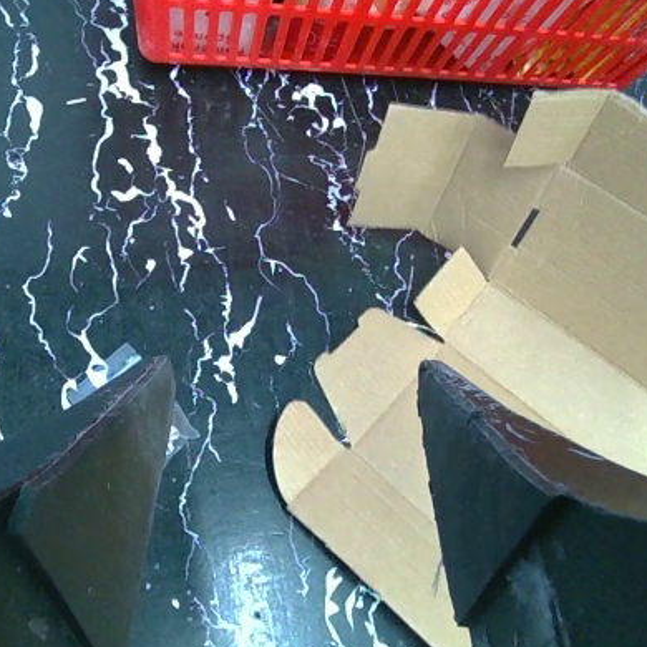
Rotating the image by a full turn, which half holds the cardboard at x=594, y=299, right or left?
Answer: Right.
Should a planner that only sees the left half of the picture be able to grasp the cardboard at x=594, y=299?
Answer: No.
